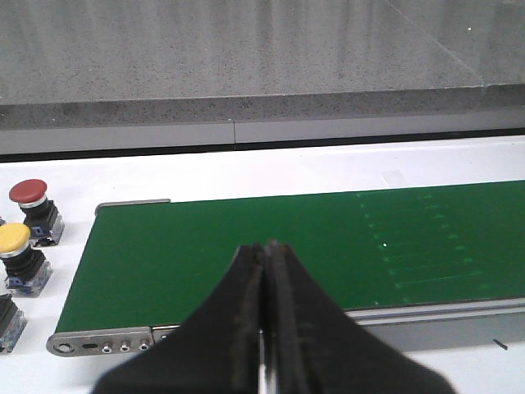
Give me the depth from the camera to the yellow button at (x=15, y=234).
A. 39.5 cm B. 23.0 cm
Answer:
A. 39.5 cm
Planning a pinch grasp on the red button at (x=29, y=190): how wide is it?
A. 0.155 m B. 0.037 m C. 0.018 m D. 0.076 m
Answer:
B. 0.037 m
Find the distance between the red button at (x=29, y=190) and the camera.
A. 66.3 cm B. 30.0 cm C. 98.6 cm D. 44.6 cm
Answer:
D. 44.6 cm
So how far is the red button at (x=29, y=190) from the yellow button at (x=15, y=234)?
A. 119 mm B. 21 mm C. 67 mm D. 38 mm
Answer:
C. 67 mm
